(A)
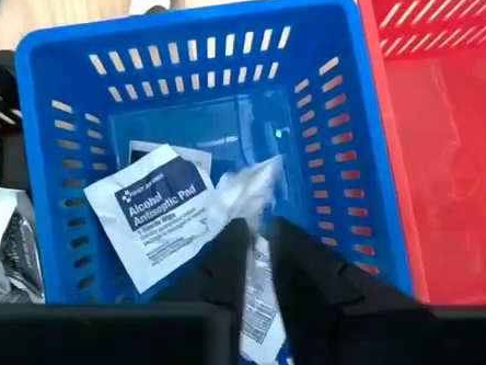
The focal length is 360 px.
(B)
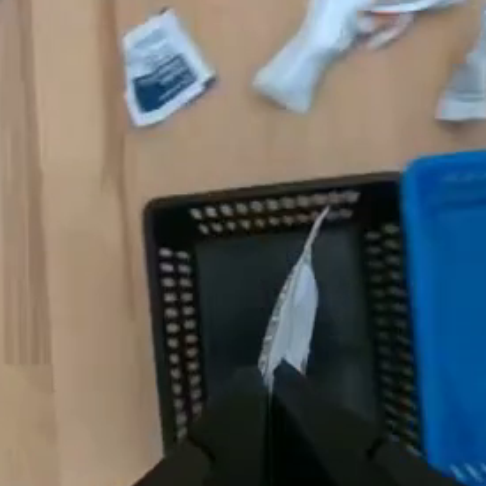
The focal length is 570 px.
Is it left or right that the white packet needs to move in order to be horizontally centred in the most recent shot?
right
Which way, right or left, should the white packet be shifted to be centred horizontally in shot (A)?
right
